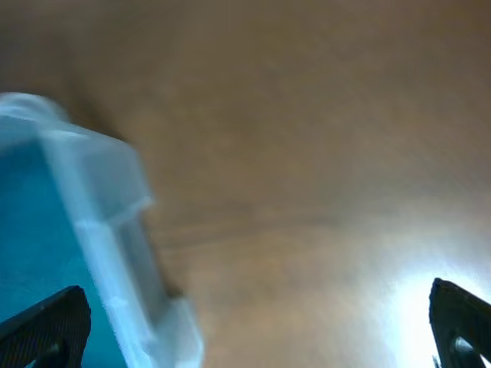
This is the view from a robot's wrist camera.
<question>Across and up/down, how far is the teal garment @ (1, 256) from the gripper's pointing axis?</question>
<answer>To line the gripper up with the teal garment @ (1, 256) in its own frame, it should move 18.8cm to the left and 8.5cm down.</answer>
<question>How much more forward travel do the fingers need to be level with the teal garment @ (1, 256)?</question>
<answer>The teal garment lies ahead of the gripper tips, along the gripper axis, by 13.3cm.</answer>
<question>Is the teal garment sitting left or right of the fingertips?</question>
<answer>In the photo, the teal garment is found to the left of the gripper.</answer>
